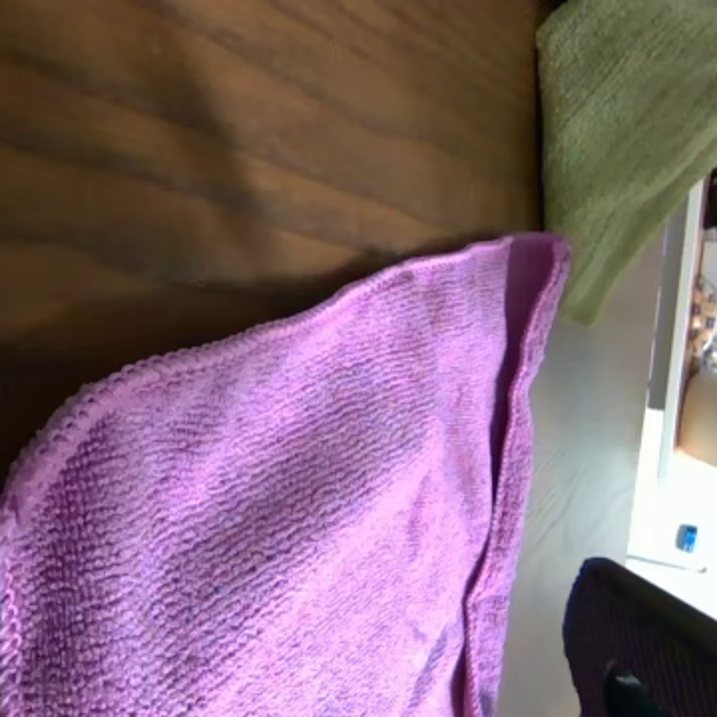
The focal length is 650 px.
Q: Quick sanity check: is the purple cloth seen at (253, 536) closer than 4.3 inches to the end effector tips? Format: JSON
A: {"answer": true}
